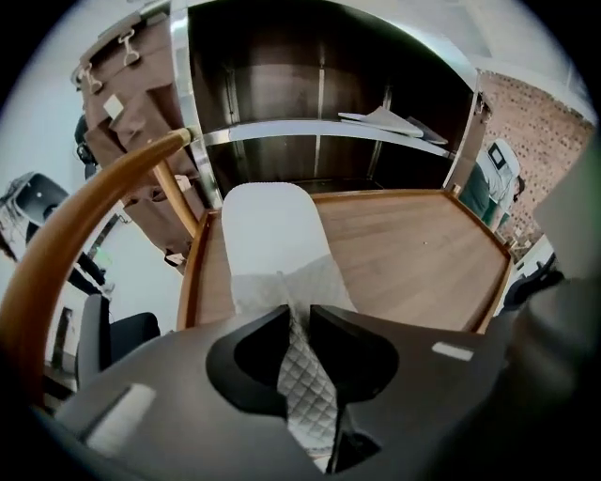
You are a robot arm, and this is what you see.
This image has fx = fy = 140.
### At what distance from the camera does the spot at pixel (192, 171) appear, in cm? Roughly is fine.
Roughly 20 cm from the viewpoint.

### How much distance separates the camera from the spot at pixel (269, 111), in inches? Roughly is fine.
I'd estimate 18 in.

